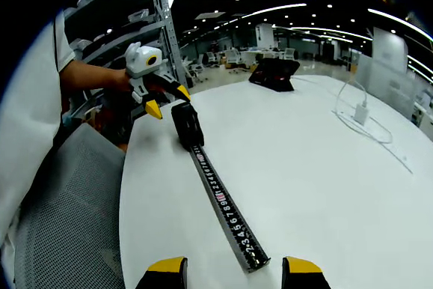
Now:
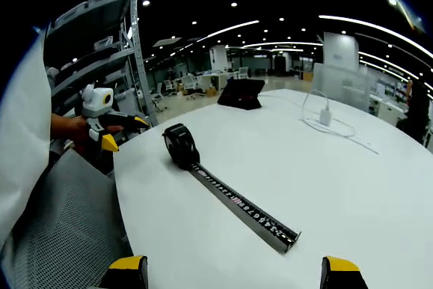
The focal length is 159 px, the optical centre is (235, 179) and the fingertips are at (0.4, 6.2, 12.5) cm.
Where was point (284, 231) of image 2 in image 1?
[256, 248]
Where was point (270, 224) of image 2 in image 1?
[243, 235]
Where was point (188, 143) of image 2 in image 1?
[190, 124]
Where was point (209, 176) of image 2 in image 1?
[205, 162]
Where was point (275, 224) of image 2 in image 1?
[249, 236]
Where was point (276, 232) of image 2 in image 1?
[246, 246]
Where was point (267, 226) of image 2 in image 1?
[239, 236]
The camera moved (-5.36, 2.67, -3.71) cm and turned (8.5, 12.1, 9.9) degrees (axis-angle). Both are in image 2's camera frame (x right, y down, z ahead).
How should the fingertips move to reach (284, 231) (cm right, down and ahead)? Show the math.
In image 1: (256, 248)
Lens distortion: small
With the camera's turn undone = (256, 248) rotated by (-8.5, -12.1, -9.9) degrees = (237, 275)
Disparity in x = 237 - 284 = -47 px
Pixels from centre = 237 - 235 = 2 px
Depth = (focal length * move right - pixels from centre * move ahead) / disparity = (159 * (-5.36) - 2 * (-3.71)) / (-47) = (-852.24 - (-7.42)) / (-47) = -844.82 / (-47) = 18.0 cm
Right of the camera ≈ 6.0 cm
Down from the camera ≈ 6.4 cm
From the fingertips = (right, down, depth) - fingertips = (6.0, 6.4, 18.0) - (0.4, 6.2, 12.5) = (5.6, 0.2, 5.5) cm
If I closed now, would that point be between the fingertips? no
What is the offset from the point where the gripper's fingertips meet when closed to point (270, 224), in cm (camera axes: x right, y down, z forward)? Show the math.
In image 1: (243, 235)
Lens distortion: small
With the camera's turn undone = (243, 235) rotated by (-8.5, -12.1, -9.9) degrees = (221, 264)
Disparity in x = 221 - 270 = -49 px
Pixels from centre = 221 - 235 = -14 px
Depth = (focal length * move right - pixels from centre * move ahead) / disparity = (159 * (-5.36) - (-14) * (-3.71)) / (-49) = (-852.24 - 51.94) / (-49) = -904.18 / (-49) = 18.5 cm
Right of the camera ≈ 4.3 cm
Down from the camera ≈ 5.6 cm
From the fingertips = (right, down, depth) - fingertips = (4.3, 5.6, 18.5) - (0.4, 6.2, 12.5) = (3.9, -0.6, 6.0) cm
If I closed now, would that point be between the fingertips? no
